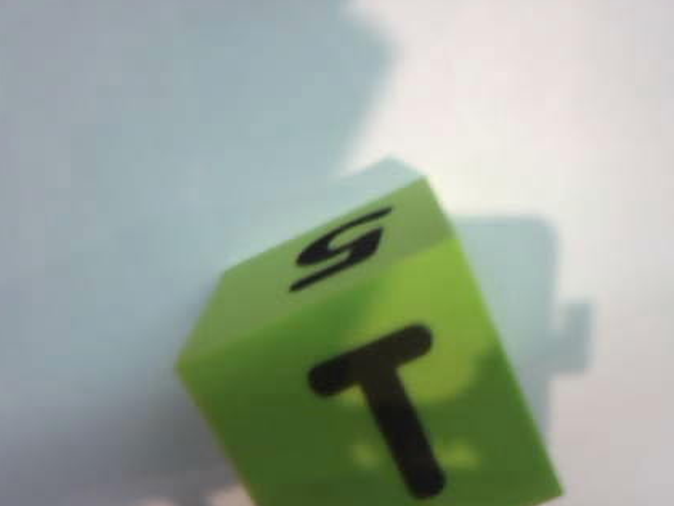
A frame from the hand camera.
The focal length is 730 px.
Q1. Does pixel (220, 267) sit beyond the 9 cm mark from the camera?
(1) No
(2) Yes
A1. 2

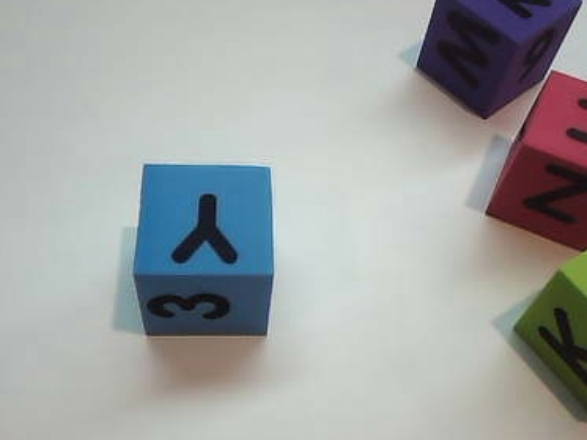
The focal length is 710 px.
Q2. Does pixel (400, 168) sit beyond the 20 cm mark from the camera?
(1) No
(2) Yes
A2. 2

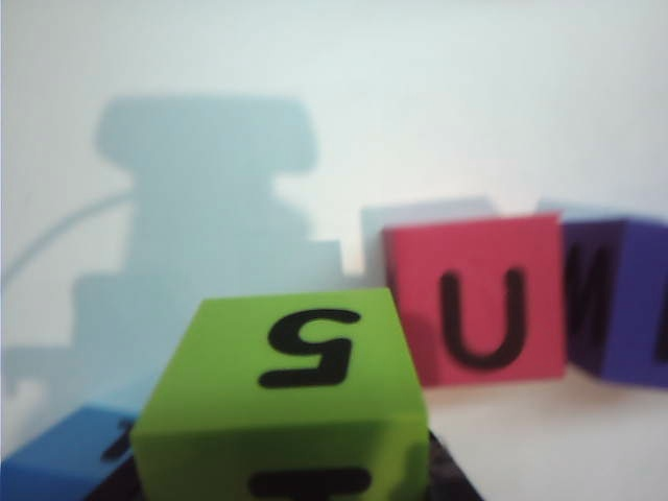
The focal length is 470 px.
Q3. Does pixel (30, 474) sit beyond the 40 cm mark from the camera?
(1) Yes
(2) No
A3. 2

